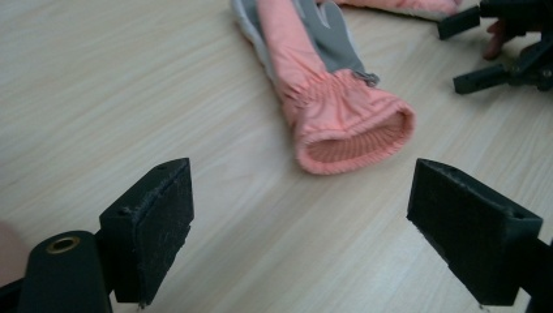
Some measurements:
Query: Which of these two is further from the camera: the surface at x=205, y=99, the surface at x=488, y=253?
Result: The surface at x=205, y=99
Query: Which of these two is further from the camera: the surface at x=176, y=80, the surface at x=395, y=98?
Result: The surface at x=176, y=80
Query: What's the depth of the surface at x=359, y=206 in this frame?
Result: 22.1 centimetres
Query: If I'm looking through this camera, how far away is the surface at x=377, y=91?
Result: 21.4 centimetres
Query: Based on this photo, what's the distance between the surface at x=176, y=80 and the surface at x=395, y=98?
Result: 18.4 centimetres
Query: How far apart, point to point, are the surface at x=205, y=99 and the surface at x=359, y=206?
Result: 15.7 centimetres
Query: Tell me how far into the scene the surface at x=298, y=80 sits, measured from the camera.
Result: 22.1 centimetres
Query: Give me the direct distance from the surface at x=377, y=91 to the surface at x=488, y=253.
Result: 16.6 centimetres
